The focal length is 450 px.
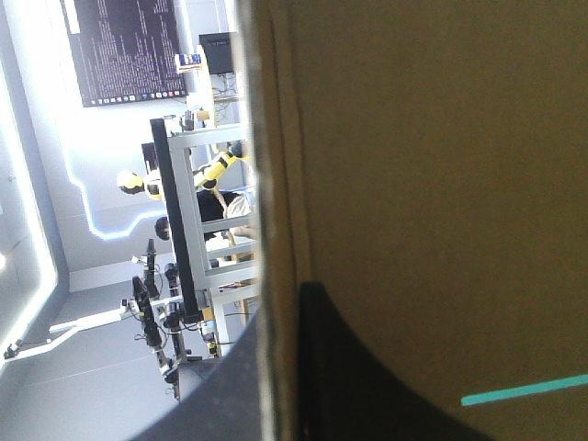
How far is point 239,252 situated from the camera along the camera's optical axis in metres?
2.93

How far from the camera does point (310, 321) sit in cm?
9.5

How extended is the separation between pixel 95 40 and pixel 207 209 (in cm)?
253.7

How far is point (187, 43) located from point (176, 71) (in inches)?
13.70

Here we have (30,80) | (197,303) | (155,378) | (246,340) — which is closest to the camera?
(246,340)

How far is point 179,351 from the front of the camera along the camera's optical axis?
180.7 cm

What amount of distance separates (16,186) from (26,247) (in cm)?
62.1

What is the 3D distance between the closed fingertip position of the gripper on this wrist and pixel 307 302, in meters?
0.02

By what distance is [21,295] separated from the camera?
4.46 meters

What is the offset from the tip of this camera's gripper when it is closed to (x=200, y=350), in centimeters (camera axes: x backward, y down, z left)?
(-190.8, 64.7, 39.9)

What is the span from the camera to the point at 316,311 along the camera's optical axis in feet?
0.32

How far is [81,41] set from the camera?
4979 millimetres

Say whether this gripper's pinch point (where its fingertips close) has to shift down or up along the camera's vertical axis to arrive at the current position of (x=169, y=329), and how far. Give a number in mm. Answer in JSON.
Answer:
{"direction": "down", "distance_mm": 502}

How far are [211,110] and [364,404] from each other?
191.26 inches

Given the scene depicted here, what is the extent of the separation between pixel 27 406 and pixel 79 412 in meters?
0.45

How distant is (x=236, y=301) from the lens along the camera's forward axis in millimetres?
2034

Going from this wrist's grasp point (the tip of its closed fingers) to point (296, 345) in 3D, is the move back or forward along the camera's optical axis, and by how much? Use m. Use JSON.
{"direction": "back", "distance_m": 0.023}

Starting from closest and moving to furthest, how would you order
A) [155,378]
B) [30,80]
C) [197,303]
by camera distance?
[197,303] → [155,378] → [30,80]

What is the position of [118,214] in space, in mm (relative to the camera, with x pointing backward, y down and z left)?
(-5326, 193, 1998)

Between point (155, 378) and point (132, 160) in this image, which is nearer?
point (155, 378)

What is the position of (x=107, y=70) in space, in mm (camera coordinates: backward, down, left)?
(-5103, -1426, 2041)

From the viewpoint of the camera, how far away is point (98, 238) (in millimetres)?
5297

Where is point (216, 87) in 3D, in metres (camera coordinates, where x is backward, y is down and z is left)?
(-5.047, -1.225, 0.819)

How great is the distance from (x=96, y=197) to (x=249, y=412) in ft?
18.43

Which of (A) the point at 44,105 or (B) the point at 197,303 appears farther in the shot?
(A) the point at 44,105

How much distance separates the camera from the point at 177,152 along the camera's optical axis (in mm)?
1811

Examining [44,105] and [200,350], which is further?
[44,105]
